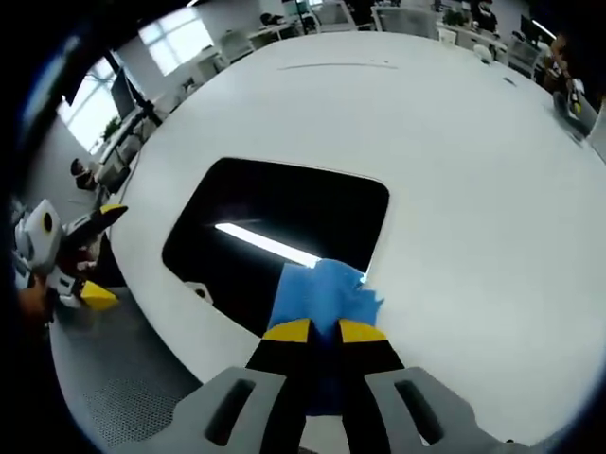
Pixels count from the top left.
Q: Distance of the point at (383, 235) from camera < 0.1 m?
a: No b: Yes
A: a: No
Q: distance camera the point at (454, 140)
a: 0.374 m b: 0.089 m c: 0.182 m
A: c: 0.182 m
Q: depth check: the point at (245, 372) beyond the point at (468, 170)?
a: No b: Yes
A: a: No
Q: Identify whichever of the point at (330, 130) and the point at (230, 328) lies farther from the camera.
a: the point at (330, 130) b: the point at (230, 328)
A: a: the point at (330, 130)
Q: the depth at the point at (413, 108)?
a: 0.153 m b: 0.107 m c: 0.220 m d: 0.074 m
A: c: 0.220 m
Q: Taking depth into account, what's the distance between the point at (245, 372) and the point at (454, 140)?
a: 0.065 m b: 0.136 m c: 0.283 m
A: c: 0.283 m
